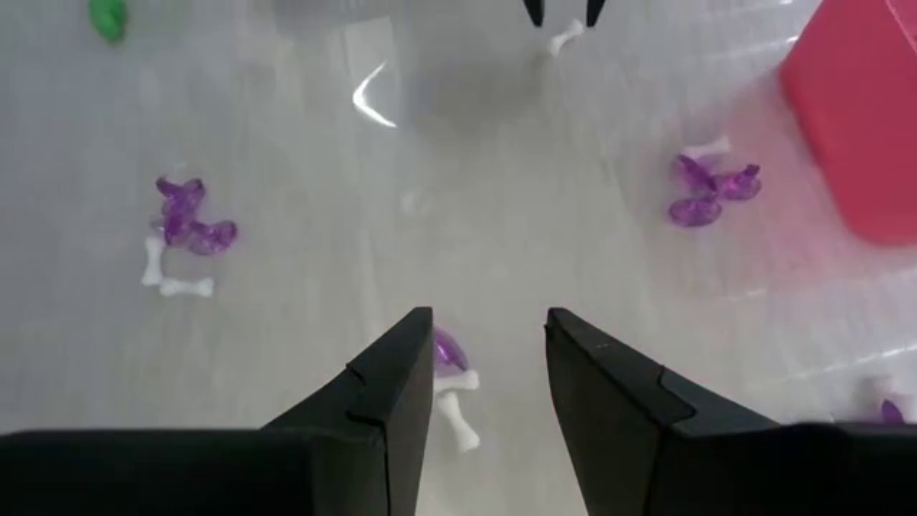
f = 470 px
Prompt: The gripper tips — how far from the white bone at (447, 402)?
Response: That's about 10.6 cm.

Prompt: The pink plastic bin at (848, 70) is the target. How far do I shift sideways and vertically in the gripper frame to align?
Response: It's 15.7 cm right and 6.0 cm up in the gripper's frame.

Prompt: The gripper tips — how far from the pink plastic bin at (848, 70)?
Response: That's about 20.5 cm.

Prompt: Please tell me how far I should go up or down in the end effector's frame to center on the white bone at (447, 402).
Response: The up/down move of the end effector in its own frame that lines it up with the white bone at (447, 402) is 7.6 cm down.

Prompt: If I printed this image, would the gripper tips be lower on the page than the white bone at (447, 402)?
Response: No.

